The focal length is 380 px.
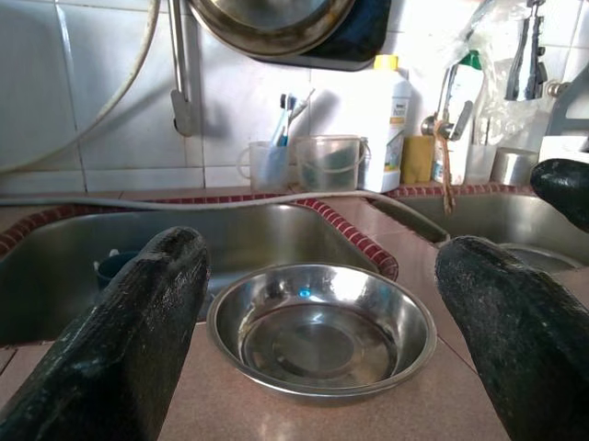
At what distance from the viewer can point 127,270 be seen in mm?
74

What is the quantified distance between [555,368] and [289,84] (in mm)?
650

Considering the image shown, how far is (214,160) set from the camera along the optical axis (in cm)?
65.7

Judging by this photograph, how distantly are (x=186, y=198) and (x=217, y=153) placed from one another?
10.7 centimetres

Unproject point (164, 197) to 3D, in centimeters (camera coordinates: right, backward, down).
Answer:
(-21.4, -59.8, -3.3)

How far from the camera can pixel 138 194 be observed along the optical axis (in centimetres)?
60.8

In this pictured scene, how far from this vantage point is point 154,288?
0.07 meters

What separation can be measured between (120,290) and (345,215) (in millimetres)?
484

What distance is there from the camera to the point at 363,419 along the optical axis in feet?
0.66

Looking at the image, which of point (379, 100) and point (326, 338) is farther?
point (379, 100)

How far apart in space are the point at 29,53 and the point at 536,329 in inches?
27.00

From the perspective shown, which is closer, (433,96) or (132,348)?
(132,348)

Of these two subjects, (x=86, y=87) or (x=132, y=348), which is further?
(x=86, y=87)

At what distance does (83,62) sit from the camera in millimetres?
555

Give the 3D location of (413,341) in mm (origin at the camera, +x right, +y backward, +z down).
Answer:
(78, -246, 82)

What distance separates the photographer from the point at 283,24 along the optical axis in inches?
21.52

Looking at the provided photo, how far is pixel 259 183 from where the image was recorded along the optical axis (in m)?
0.63
